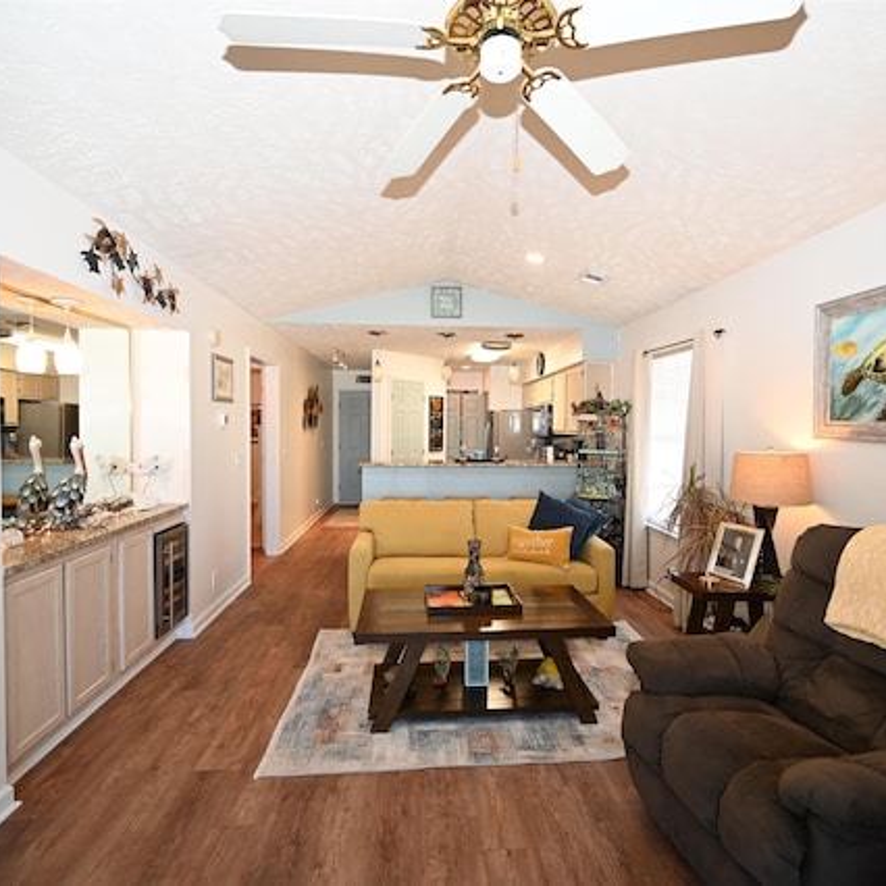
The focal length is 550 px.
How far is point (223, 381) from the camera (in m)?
4.262
